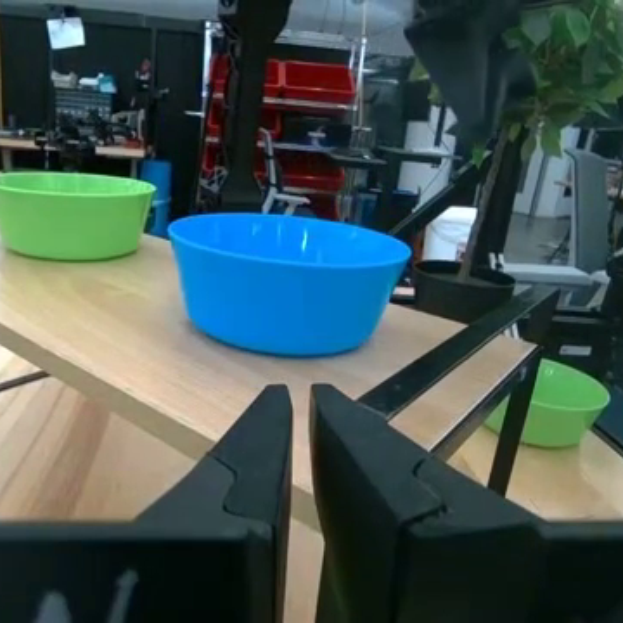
In this image, the green bowl at (68, 215) sits on the gripper's left.
Ignoring sideways offset, the blue bowl at (288, 277) is ahead of the fingertips along the tool axis by 4.9 inches.
As far as I can tell, the green bowl at (68, 215) is 14.2 inches from the camera.
